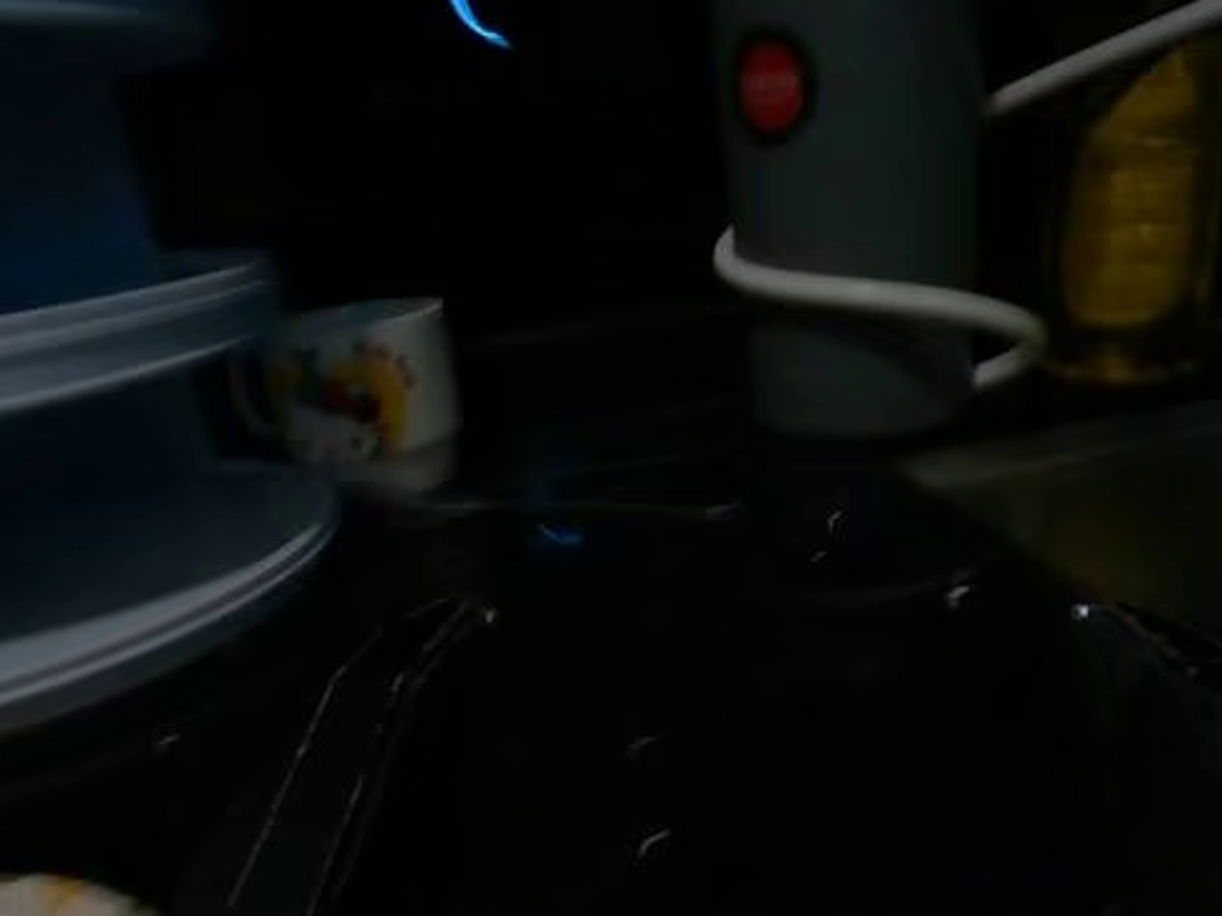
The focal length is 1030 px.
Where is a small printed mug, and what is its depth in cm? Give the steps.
Position in the image: (365, 390)
Edges: (234, 396), (456, 396)
Span in the image = 456 - 234 = 222 px
Actual span ~ 10.1 cm
Distance from the camera = focal length * actual span / span in the image = 1030 * 10.1 / 222 = 46.9 cm
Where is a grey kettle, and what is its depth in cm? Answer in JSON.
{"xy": [843, 168], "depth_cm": 41.8}
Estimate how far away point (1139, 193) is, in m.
0.49
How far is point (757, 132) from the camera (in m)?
0.43
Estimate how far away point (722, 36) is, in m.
0.42
